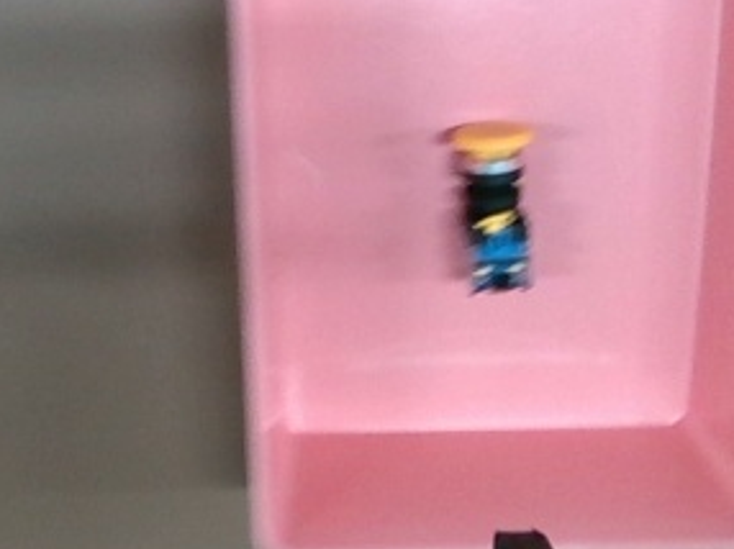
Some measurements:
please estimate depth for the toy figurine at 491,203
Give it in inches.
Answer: 19.1
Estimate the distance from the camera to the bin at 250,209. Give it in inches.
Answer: 16.5
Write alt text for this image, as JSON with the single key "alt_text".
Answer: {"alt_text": "A slightly blurry view into a plastic container with a small toy figure lying inside, beside a grey surface."}
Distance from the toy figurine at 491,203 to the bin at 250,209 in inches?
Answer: 5.0
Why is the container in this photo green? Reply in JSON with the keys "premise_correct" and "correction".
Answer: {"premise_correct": false, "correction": "The container is pink, not green."}
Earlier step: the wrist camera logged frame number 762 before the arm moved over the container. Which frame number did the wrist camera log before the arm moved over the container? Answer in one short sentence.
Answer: The wrist camera logged frame number 762.
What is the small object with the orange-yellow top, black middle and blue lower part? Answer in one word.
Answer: Figurine
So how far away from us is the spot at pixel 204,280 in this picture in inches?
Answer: 20.5
